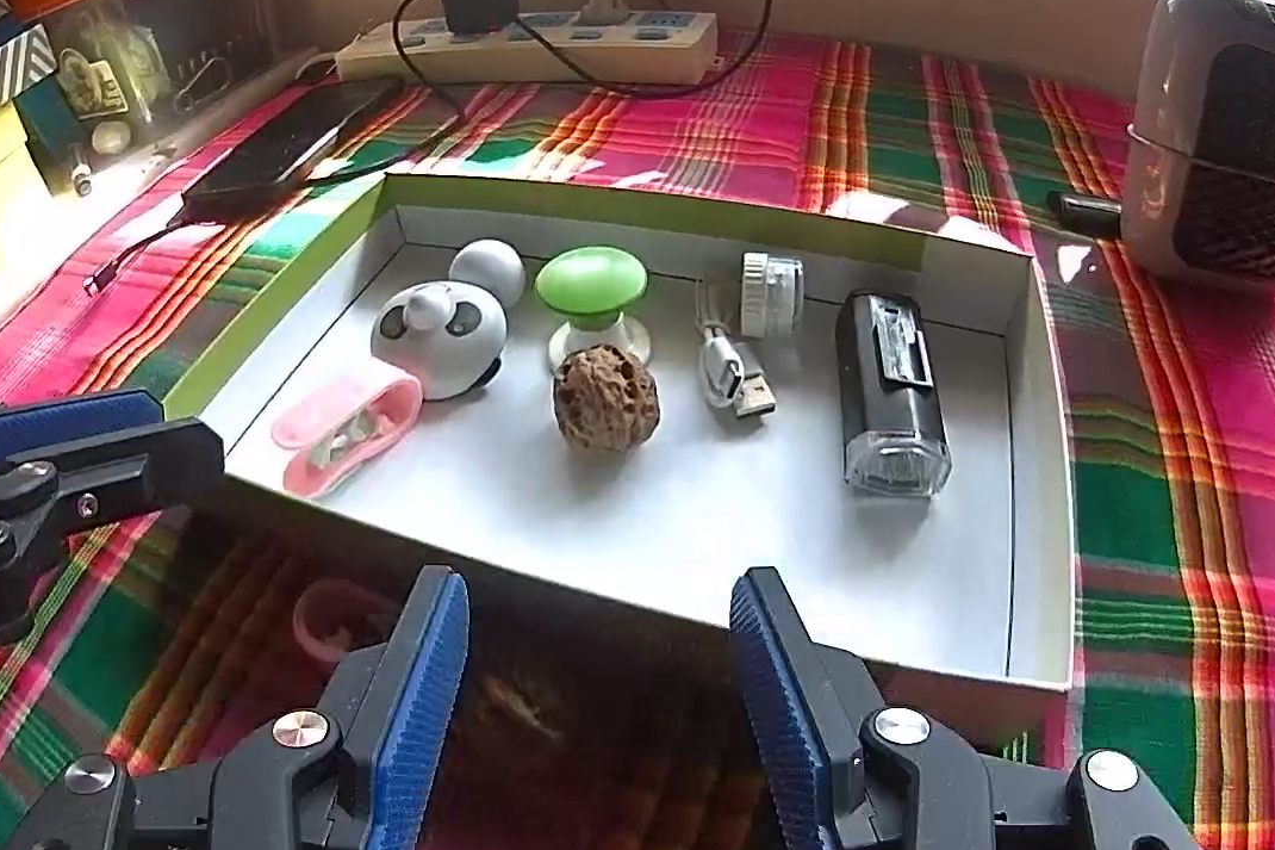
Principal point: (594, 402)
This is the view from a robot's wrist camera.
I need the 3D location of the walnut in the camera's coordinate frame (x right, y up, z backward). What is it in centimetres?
(0.4, -0.1, -18.9)
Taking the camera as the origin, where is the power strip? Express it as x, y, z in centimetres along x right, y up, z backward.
(3.6, 20.4, -38.6)
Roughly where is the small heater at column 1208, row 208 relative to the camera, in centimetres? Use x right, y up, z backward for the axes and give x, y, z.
(24.2, 7.6, -20.4)
